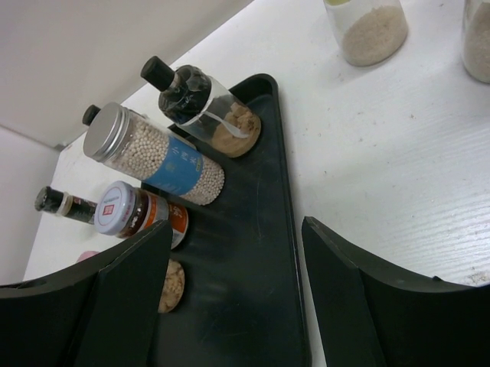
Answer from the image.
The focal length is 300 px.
How far past the fingertips, in the pointing direction, is the black rectangular plastic tray at pixel (239, 315) in millimeters?
10

